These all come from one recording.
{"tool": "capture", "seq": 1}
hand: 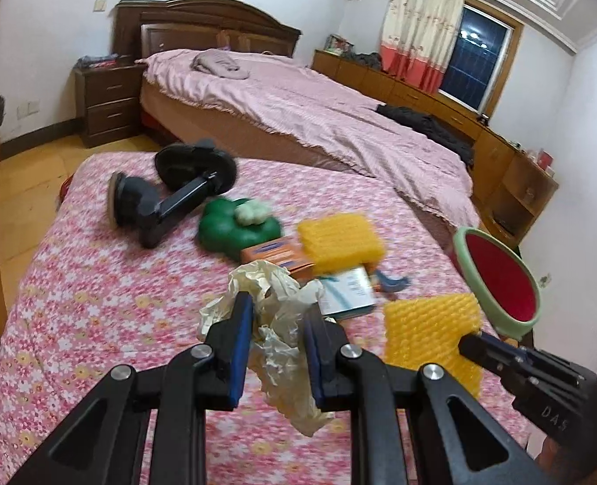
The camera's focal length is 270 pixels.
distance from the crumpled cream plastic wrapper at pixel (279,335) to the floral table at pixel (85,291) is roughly 20.1 centimetres
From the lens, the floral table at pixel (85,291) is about 18.5 centimetres away.
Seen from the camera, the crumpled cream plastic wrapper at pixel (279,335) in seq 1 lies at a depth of 10.5 centimetres.
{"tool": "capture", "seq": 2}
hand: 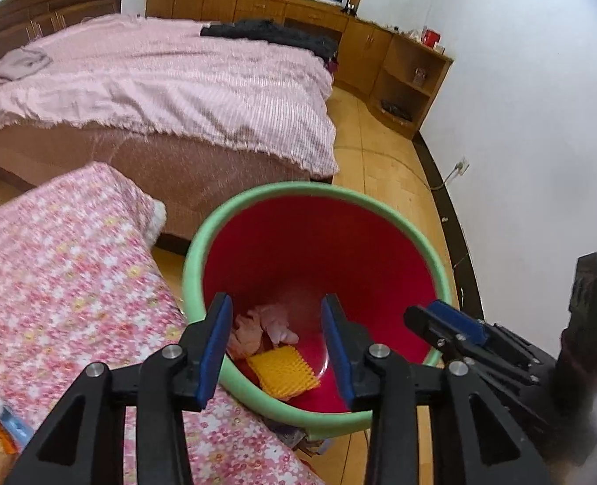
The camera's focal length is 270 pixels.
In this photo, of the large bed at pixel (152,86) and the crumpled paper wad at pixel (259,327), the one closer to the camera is the crumpled paper wad.
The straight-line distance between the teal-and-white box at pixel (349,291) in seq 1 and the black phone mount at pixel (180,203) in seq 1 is 18.8 centimetres.
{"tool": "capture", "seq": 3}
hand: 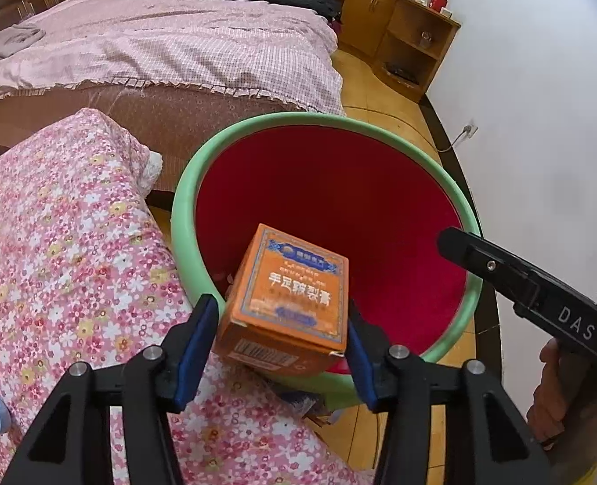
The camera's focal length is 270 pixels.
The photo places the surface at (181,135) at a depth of 51.7 centimetres.
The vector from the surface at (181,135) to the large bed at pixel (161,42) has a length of 25.5 centimetres.
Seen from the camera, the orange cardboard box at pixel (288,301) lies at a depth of 9.5 centimetres.
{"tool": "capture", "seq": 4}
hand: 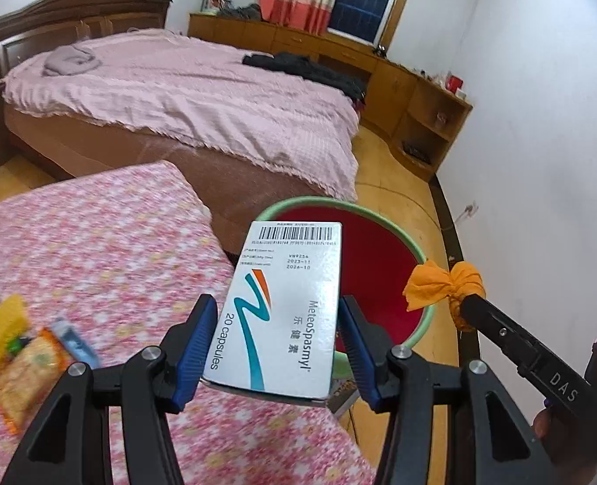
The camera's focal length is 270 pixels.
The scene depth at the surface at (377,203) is 162.9 centimetres.
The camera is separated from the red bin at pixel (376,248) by 41.3 centimetres.
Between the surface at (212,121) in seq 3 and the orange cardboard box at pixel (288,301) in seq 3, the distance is 51.4 centimetres.
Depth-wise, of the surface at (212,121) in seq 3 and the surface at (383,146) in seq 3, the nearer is the surface at (383,146) in seq 3.
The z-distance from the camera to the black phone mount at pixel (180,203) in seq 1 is 26.0 centimetres.
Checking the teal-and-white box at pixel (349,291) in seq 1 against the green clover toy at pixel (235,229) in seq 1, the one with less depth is the teal-and-white box.
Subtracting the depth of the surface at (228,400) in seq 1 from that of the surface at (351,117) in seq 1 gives 118.2 centimetres.
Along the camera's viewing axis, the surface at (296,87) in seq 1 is 151.3 centimetres out.
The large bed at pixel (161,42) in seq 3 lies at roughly 44.2 centimetres from the camera.
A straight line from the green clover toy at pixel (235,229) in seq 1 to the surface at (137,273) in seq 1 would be 11.0 centimetres long.
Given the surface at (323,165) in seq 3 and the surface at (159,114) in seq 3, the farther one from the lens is the surface at (159,114) in seq 3.
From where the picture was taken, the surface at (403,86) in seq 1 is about 258.5 centimetres away.
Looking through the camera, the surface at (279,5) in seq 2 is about 188.9 centimetres away.
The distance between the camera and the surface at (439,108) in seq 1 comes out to 246.6 centimetres.
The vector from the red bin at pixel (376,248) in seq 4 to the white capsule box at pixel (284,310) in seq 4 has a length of 33.3 centimetres.
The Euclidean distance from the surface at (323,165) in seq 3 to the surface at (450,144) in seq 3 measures 148.8 centimetres.
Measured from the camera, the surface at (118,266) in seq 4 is 24.0 centimetres away.
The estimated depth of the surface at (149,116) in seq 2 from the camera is 51.4 centimetres.
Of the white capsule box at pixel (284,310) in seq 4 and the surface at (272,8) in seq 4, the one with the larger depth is the surface at (272,8) in seq 4.
